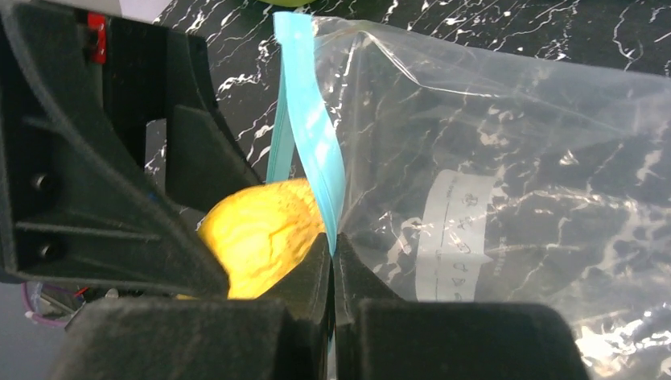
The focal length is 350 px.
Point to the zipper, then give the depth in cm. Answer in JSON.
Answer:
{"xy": [314, 134], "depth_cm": 12.5}

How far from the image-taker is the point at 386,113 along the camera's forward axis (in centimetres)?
35.8

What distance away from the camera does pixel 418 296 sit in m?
0.300

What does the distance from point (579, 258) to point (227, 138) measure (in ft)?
0.903

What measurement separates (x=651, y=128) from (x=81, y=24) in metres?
0.390

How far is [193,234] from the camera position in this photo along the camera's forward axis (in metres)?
0.141

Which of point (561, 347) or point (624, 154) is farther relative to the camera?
point (624, 154)

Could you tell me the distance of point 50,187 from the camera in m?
0.132

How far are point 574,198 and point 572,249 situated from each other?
4.3 cm

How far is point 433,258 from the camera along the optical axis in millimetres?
308

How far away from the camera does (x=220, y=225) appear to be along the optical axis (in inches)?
5.81

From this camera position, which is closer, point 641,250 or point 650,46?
point 641,250

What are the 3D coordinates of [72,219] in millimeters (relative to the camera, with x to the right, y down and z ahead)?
(-103, 11, 135)

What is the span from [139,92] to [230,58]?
1.141 feet

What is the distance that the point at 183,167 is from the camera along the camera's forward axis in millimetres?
206

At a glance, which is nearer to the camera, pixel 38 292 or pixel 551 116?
pixel 551 116

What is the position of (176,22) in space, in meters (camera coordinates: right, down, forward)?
(-0.260, -0.274, 0.570)

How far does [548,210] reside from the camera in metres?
0.289

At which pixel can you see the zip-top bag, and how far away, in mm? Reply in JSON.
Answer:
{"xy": [511, 183], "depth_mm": 307}
